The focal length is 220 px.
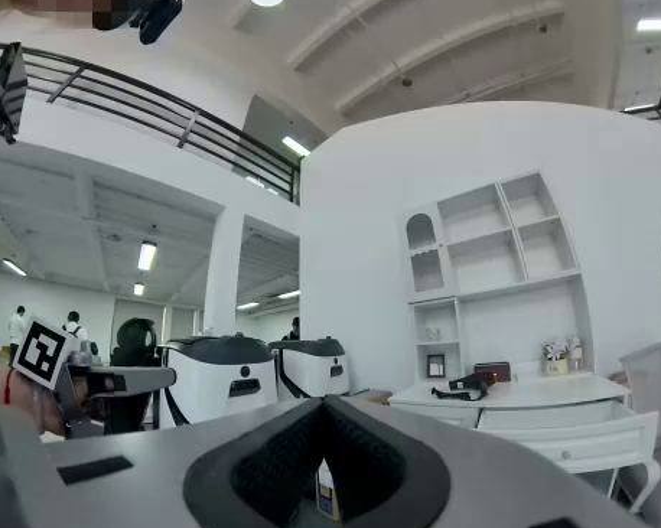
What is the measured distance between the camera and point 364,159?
2339 millimetres

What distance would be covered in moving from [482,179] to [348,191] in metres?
1.328

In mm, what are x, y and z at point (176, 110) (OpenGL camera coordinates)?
(-1860, 1972, -2104)

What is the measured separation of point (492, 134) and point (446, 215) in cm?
85.2

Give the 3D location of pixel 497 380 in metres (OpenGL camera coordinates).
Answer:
(0.929, -0.609, -0.926)

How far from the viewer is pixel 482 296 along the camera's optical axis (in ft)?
3.901

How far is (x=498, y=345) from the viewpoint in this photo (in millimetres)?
1106

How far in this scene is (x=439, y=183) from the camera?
5.489ft

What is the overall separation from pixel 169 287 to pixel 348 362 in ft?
17.460

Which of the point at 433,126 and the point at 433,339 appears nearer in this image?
the point at 433,339

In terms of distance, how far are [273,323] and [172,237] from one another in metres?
3.483

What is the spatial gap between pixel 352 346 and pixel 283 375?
0.691m

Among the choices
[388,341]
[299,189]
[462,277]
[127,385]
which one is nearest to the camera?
[127,385]

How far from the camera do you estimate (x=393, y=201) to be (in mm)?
1933

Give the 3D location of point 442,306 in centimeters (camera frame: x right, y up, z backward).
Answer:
(75.2, -27.1, -135.1)

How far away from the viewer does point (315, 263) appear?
2.423 metres

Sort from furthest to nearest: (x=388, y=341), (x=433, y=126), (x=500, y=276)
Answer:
1. (x=433, y=126)
2. (x=388, y=341)
3. (x=500, y=276)

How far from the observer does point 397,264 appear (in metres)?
1.737

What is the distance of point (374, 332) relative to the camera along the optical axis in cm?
170.6

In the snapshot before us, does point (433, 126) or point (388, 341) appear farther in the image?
point (433, 126)

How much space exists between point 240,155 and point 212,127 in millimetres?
539

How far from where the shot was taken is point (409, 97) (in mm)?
4137
